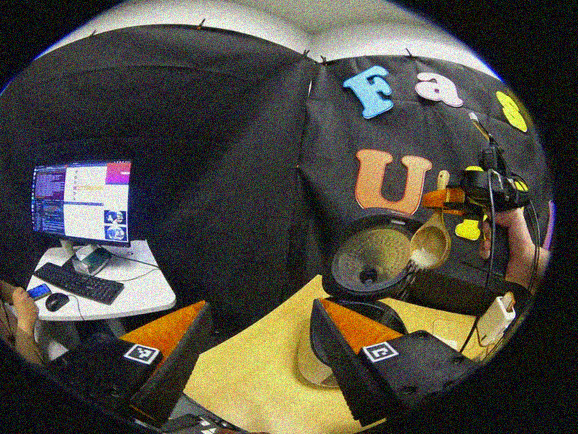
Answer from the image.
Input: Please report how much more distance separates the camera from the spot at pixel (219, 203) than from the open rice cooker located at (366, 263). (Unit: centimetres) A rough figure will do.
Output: 39
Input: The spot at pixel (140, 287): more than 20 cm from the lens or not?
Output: yes
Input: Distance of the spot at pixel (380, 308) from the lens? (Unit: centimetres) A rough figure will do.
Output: 38
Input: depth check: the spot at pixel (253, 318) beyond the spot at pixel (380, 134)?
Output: yes
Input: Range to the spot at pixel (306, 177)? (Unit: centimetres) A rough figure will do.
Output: 90
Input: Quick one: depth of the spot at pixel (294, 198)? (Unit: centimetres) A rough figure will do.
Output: 95
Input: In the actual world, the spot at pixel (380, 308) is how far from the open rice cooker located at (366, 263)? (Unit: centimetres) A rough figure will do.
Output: 14
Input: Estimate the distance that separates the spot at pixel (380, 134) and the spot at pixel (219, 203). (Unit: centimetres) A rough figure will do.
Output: 76
